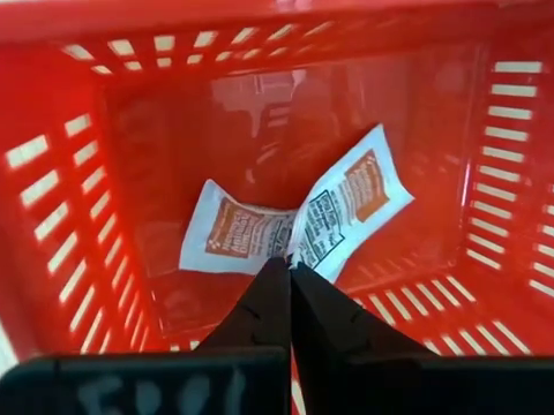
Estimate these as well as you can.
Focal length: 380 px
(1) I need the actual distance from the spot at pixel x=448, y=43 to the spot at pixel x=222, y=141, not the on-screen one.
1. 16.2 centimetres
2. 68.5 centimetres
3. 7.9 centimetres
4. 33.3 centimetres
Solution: 3
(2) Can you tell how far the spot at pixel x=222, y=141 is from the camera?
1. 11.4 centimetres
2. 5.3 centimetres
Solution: 1
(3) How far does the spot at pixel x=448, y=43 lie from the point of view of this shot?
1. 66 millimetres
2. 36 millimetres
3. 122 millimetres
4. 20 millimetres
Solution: 3
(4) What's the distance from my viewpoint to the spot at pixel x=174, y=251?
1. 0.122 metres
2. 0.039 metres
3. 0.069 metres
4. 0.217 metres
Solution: 1
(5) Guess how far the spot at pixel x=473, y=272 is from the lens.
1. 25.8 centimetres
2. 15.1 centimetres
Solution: 2
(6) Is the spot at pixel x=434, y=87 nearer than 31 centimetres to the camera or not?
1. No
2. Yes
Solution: 2
